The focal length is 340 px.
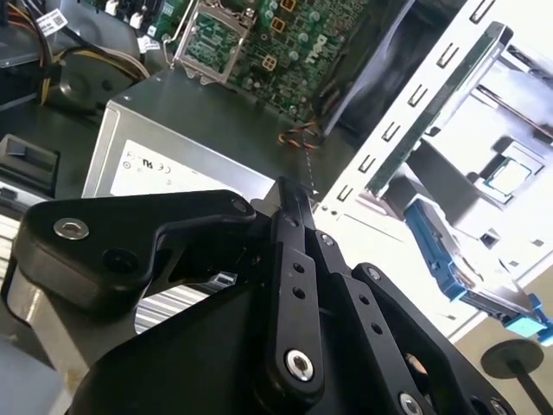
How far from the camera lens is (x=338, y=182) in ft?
0.668

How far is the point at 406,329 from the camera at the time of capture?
0.098m

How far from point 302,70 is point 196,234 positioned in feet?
0.877

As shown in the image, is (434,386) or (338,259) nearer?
(434,386)

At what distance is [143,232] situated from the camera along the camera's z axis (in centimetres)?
8.0

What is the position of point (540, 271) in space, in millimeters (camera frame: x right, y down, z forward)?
(361, 89, 462)

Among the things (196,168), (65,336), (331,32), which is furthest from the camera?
(331,32)

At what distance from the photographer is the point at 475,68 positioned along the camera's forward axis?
0.256 m

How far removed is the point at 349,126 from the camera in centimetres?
20.4

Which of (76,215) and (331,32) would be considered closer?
(76,215)

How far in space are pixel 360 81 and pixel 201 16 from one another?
0.183m

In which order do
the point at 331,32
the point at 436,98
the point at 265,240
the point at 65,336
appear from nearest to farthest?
the point at 65,336 < the point at 265,240 < the point at 436,98 < the point at 331,32

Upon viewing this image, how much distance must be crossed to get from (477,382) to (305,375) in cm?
5.0

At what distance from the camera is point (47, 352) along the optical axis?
67 mm

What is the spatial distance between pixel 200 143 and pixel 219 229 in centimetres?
12.4

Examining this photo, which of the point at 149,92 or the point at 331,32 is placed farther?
the point at 331,32

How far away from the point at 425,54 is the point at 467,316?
0.472 m

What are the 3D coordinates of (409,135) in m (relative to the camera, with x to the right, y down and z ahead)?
(0.115, -0.062, 0.293)

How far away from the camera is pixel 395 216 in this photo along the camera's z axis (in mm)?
417

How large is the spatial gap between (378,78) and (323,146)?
0.320ft

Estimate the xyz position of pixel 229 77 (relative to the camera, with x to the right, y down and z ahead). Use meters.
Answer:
(-0.044, -0.122, 0.321)

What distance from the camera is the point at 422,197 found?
1.162ft

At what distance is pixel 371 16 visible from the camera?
0.748 ft
